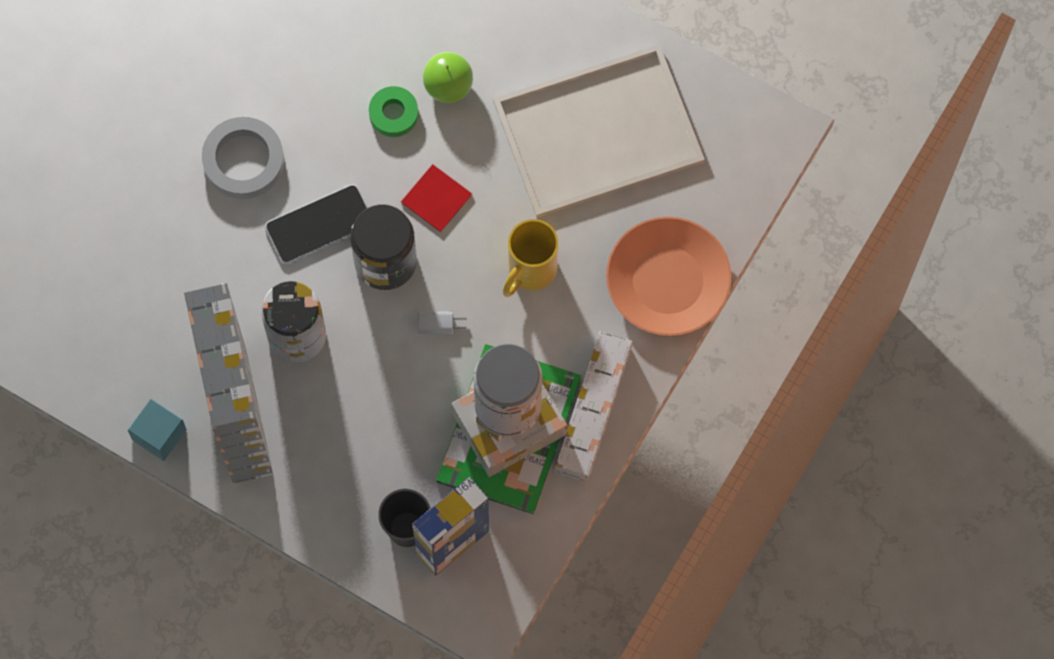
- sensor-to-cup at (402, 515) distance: 4.07 m.
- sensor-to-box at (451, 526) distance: 3.88 m.
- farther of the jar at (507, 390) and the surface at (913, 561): The surface at (913, 561).
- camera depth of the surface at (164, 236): 4.20 m.
